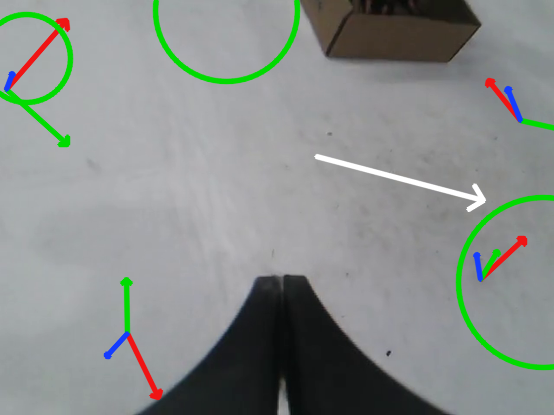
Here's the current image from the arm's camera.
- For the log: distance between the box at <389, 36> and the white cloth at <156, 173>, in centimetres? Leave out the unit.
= 25
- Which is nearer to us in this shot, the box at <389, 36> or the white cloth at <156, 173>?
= white cloth
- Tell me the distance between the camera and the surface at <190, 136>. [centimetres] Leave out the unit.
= 29
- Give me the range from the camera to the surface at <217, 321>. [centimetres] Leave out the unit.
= 23
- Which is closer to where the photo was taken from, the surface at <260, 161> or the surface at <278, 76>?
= surface at <260, 161>
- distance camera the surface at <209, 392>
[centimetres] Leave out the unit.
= 7
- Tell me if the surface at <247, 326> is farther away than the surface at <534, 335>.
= No
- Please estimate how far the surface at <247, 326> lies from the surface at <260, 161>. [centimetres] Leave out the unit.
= 22
